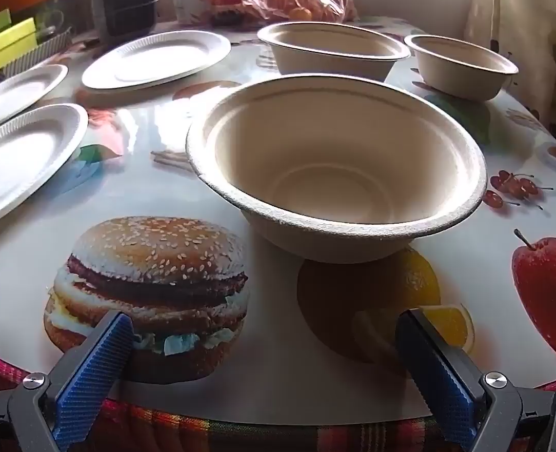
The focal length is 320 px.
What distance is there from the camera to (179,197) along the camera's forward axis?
164mm

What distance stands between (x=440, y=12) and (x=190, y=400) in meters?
0.922

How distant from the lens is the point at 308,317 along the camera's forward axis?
0.389 feet

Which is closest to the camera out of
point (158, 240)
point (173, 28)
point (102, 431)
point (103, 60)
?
point (102, 431)

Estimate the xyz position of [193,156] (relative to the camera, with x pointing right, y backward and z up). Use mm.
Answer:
(-31, -111, 26)

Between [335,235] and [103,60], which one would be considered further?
[103,60]

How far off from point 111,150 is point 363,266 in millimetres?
182

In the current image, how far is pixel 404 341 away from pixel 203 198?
11.9 centimetres

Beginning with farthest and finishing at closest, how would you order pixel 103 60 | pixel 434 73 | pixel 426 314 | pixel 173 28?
1. pixel 173 28
2. pixel 103 60
3. pixel 434 73
4. pixel 426 314

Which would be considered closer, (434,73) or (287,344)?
(287,344)

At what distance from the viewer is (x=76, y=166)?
185 mm

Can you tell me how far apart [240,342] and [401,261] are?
80 mm

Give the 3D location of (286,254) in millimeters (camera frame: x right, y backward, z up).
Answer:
(4, -140, -12)

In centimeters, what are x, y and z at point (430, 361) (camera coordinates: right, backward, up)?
(4.7, -8.3, -4.2)

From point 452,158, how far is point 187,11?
567mm

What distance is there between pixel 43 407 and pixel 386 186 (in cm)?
17.7

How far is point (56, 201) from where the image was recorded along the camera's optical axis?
6.33 inches

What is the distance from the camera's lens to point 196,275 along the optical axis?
13.1 centimetres

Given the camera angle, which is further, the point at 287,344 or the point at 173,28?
the point at 173,28

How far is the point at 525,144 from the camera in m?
0.222

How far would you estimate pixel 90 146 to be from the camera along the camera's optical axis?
0.661ft

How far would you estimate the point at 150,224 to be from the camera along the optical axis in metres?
0.150

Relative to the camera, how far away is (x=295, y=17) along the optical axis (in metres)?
0.451
